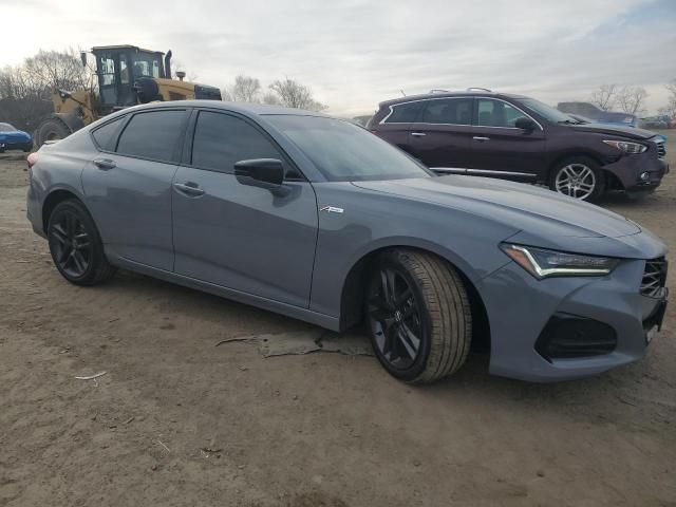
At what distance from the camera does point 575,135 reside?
24.2 ft

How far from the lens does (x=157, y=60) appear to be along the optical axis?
14.7 metres

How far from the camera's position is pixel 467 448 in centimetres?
231

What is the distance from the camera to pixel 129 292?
4.24m

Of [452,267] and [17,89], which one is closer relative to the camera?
[452,267]

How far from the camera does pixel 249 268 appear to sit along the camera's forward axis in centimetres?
325

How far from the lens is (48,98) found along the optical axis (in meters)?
46.9

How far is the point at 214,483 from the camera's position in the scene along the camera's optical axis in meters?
2.05

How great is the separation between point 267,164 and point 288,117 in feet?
2.49

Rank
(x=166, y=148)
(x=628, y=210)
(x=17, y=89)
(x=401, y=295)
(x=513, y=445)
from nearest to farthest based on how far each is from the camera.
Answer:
(x=513, y=445) < (x=401, y=295) < (x=166, y=148) < (x=628, y=210) < (x=17, y=89)

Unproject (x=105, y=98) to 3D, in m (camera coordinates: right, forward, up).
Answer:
(-6.34, 14.38, 4.21)

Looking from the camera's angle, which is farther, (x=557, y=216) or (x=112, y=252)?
(x=112, y=252)

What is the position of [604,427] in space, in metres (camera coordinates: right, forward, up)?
(1.24, 2.46, -0.81)

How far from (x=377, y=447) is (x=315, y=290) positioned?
99cm

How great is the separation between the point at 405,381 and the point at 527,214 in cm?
106

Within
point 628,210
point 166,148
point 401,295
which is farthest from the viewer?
point 628,210

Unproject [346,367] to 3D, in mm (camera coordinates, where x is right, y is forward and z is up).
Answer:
(51, 3004, -645)

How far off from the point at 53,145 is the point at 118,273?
124 cm

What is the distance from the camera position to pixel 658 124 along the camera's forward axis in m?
58.8

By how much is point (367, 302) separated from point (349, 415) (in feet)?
2.20

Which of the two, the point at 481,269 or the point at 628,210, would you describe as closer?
the point at 481,269

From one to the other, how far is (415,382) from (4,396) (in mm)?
2068

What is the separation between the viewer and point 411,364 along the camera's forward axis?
8.90ft
